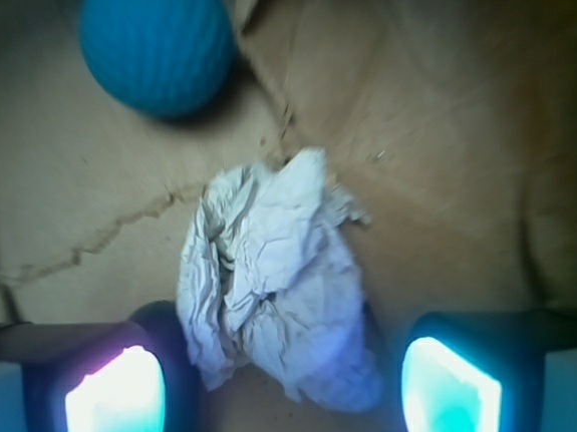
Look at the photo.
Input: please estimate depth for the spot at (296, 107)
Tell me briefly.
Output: Looks like 4.1 in.
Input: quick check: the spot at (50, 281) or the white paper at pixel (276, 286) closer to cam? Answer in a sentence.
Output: It looks like the white paper at pixel (276, 286) is nearer.
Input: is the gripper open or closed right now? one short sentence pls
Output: The gripper is open.
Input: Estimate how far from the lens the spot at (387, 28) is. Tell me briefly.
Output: Roughly 4.4 in from the viewpoint.
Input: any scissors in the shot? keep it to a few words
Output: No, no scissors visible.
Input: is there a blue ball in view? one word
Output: Yes
